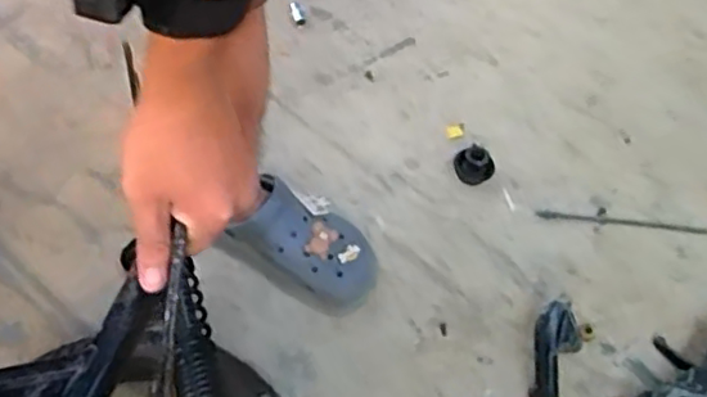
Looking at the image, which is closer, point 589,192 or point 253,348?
point 253,348

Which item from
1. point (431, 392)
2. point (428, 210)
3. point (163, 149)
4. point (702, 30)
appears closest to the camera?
point (163, 149)

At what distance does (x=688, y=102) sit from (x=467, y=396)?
1.945 feet

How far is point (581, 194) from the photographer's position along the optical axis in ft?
3.370

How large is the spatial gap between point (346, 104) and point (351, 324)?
346 millimetres

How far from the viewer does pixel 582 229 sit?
3.247 ft

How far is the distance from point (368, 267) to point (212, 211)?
0.463 meters

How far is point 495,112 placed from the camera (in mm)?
1091

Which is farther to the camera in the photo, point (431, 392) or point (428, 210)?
point (428, 210)

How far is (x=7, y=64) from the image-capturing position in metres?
1.050

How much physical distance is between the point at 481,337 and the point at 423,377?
0.285 ft

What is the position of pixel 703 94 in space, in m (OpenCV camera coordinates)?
(0.523, -0.154, 1.142)

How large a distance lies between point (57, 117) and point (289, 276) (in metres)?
0.413

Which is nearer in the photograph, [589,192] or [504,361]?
[504,361]

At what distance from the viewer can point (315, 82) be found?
110.5 centimetres

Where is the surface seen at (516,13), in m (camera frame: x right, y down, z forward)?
(0.258, -0.294, 1.215)

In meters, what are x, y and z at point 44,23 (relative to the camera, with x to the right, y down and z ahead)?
(-0.472, -0.265, 1.129)

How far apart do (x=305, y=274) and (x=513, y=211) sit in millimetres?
307

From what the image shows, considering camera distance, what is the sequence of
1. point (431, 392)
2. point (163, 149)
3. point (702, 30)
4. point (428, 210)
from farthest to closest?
point (702, 30) > point (428, 210) > point (431, 392) > point (163, 149)

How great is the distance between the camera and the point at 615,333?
0.905 meters

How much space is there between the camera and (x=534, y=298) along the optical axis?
3.038 feet

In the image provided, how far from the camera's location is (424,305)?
905 mm

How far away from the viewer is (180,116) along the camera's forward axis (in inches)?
16.26
